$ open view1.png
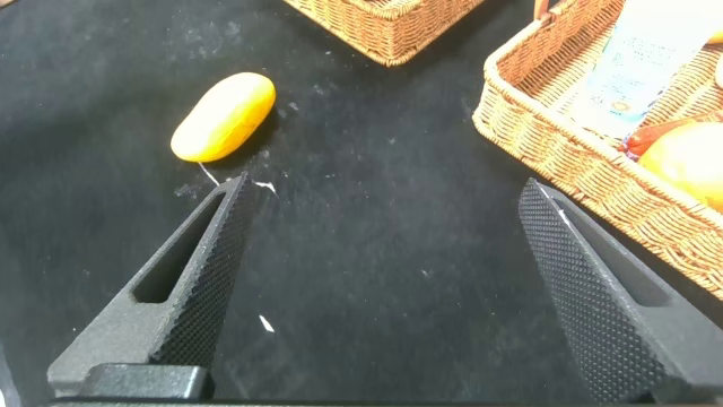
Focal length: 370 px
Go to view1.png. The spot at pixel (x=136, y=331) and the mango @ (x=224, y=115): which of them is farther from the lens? The mango @ (x=224, y=115)
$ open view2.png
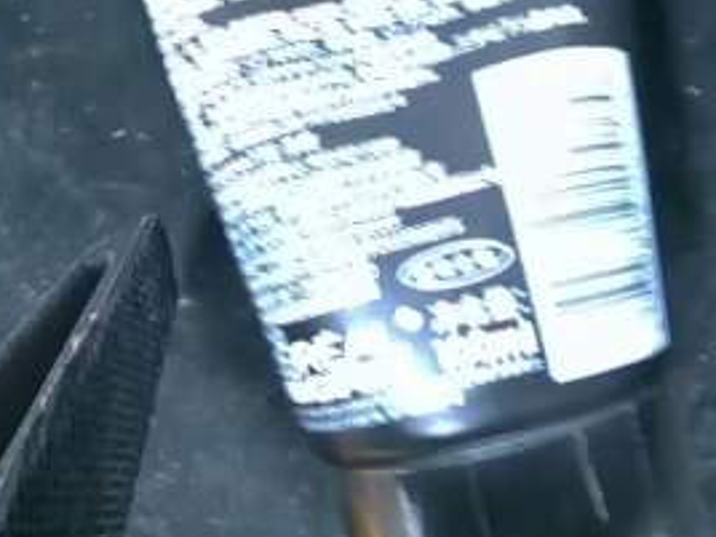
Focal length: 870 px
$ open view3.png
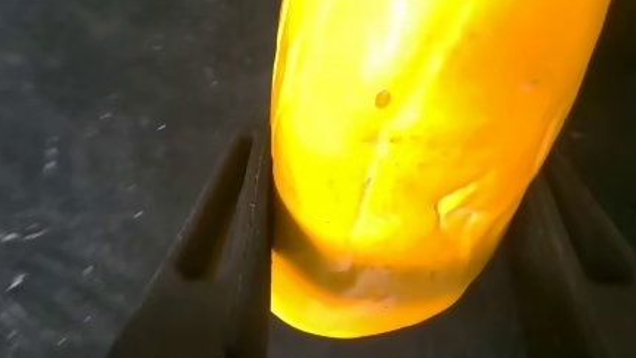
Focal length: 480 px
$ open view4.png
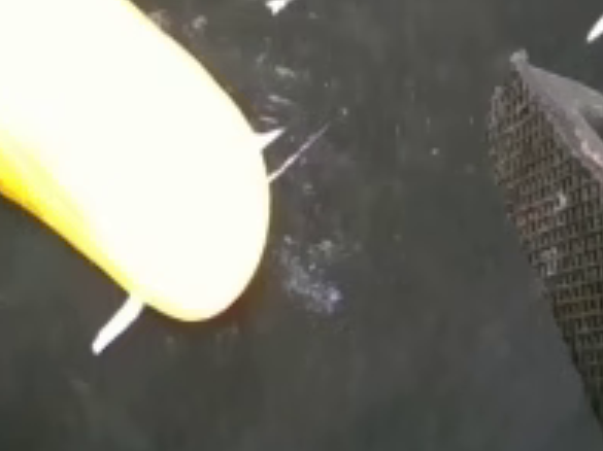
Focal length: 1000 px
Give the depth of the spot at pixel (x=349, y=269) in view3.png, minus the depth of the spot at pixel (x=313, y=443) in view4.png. -18.5 cm
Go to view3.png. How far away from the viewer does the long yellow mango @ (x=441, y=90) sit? 8.3 cm
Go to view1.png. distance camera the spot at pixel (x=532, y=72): 38.4 cm
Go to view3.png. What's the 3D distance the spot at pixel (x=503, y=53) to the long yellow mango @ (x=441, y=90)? 1.2 cm
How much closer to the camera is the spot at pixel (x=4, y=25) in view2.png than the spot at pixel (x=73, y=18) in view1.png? 41.9 cm
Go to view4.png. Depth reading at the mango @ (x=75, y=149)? 23.0 cm
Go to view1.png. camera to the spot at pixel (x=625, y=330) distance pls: 7.4 cm
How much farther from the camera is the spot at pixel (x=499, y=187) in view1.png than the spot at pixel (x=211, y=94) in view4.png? 8.4 cm
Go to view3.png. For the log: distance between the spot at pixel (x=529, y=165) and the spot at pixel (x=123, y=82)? 11.5 cm
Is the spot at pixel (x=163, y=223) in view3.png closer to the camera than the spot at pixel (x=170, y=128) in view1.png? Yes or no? Yes
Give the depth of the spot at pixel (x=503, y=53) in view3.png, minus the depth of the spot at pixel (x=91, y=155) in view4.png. -15.1 cm
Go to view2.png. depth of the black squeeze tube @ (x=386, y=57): 10.2 cm
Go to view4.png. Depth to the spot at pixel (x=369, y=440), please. 30.4 cm
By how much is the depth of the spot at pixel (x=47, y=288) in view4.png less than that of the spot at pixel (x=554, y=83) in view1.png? 11.6 cm
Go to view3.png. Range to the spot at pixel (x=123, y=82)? 14.4 cm
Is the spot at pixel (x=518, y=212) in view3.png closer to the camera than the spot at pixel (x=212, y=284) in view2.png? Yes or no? Yes
